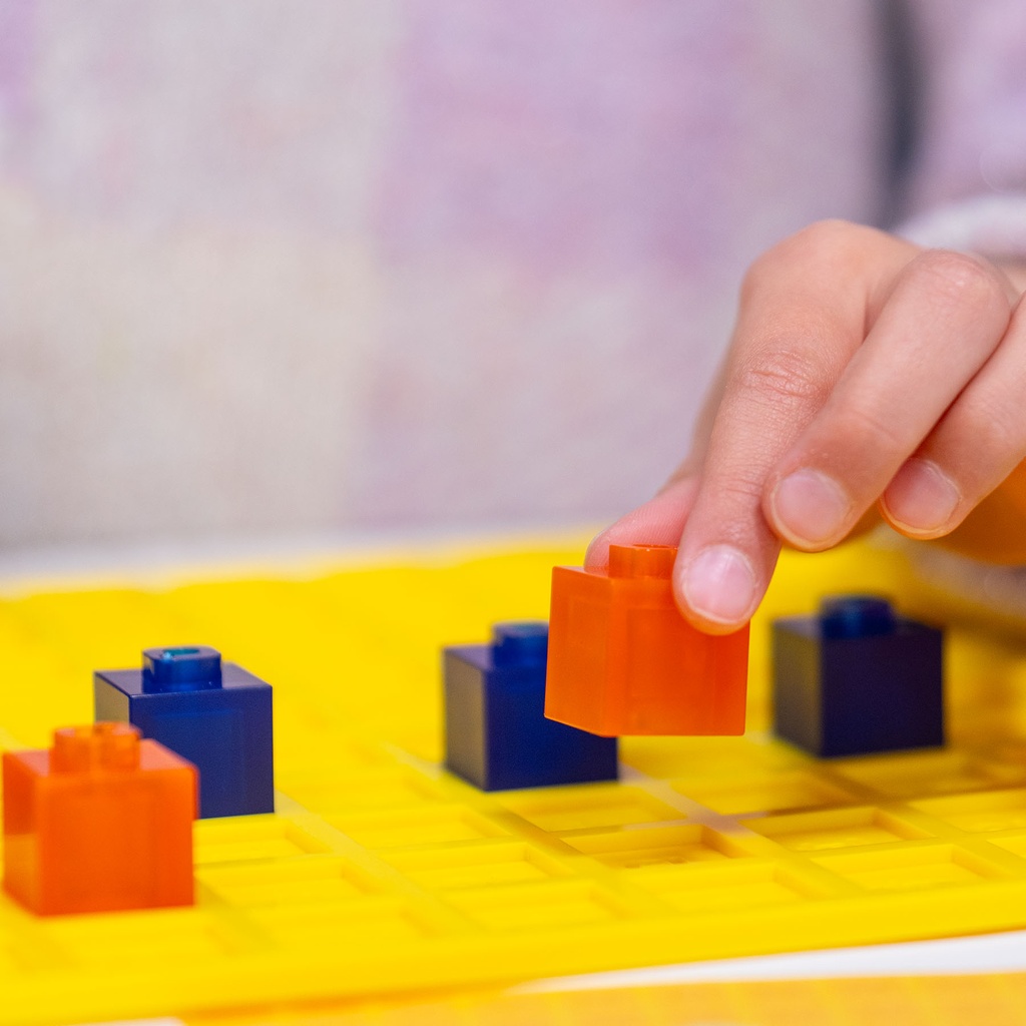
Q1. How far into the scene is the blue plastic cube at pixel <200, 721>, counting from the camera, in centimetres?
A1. That's 26.3 cm.

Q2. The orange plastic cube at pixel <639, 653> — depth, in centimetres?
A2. Approximately 25.1 cm.

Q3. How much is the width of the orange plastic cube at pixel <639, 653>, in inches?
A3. Roughly 0.9 in.

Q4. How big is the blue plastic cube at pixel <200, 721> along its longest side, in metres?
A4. It measures roughly 0.025 m.

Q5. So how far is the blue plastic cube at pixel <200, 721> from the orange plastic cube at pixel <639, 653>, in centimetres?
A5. The distance is about 5.5 cm.

